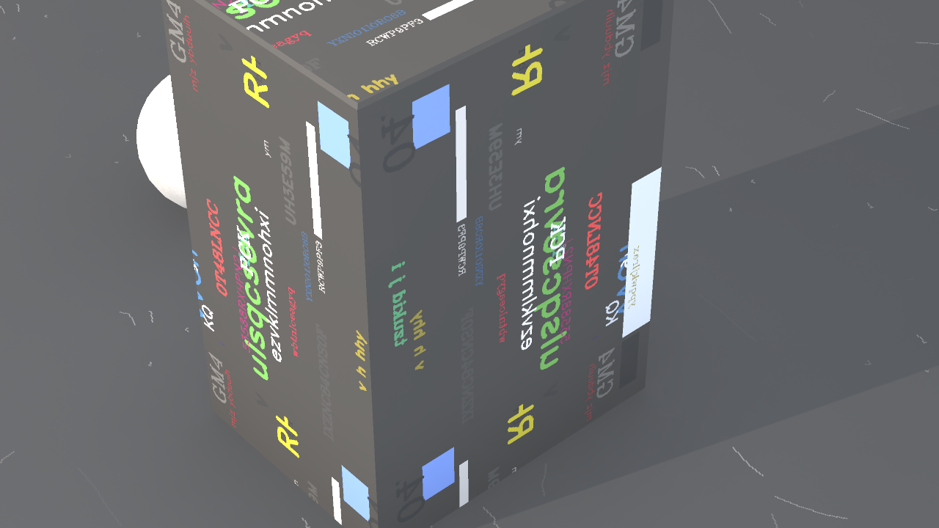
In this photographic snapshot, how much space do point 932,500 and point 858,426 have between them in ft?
0.089

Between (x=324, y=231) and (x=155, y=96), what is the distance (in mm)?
140

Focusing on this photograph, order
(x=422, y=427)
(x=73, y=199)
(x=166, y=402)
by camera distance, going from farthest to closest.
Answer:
(x=73, y=199) > (x=166, y=402) > (x=422, y=427)

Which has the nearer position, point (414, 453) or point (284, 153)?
point (284, 153)

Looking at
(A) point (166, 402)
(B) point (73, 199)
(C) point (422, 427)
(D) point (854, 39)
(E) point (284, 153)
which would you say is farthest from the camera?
(D) point (854, 39)

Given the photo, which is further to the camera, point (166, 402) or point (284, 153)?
point (166, 402)

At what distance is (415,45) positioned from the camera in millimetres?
349

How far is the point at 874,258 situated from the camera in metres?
0.489

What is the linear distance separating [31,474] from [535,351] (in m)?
0.120

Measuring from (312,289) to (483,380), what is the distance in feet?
0.154

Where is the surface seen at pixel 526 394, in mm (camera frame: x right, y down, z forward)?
(13, 29, 416)

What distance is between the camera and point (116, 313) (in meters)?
0.473

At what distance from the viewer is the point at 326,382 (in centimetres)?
39.1

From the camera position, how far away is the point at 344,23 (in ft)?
1.163

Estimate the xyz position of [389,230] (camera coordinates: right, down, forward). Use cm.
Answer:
(-1.5, -0.6, 35.6)

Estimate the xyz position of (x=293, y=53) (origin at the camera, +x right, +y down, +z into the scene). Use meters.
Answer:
(-0.033, -0.039, 0.346)

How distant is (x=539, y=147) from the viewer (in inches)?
14.77

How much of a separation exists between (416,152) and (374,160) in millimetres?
10

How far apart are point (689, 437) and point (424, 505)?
0.224 feet

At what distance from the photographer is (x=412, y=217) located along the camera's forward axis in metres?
0.359

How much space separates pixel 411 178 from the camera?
35.3cm

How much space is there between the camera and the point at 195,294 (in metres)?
0.479
